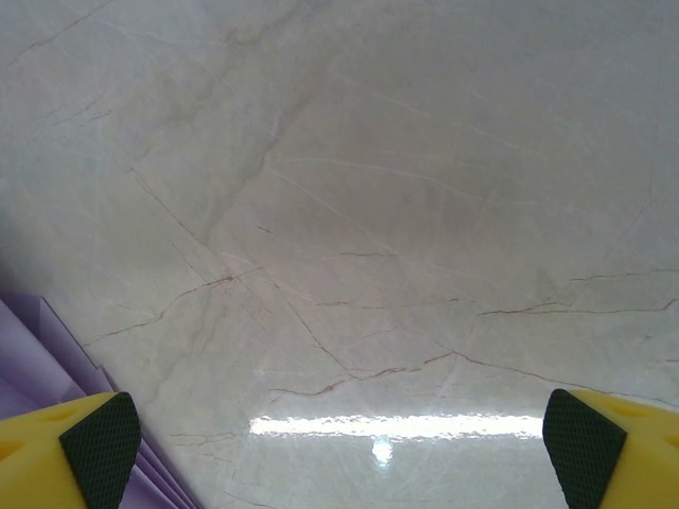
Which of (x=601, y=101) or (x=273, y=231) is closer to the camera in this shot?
(x=601, y=101)

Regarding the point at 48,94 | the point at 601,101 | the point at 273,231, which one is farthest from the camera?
the point at 48,94

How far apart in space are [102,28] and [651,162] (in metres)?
0.189

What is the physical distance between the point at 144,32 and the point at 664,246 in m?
0.182

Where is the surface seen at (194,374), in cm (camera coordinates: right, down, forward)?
(-5.6, 4.7, 16.6)

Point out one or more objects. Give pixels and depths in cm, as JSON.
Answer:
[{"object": "paper plane", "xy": [33, 354], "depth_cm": 18.6}]

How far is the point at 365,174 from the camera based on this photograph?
0.135m

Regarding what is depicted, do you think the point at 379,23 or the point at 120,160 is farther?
the point at 120,160

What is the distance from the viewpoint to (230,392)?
0.530 feet

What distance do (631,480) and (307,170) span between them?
114 millimetres

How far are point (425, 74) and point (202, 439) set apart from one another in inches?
6.27

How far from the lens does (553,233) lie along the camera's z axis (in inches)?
4.76

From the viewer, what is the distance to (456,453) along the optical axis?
0.454 ft

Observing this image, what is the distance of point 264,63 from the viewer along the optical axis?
0.139 meters

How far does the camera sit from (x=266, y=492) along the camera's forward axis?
0.163m

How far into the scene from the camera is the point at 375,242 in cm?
13.7

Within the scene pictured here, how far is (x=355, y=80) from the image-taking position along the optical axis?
5.17 inches

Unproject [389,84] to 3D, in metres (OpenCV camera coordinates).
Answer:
(0.017, -0.053, 0.129)
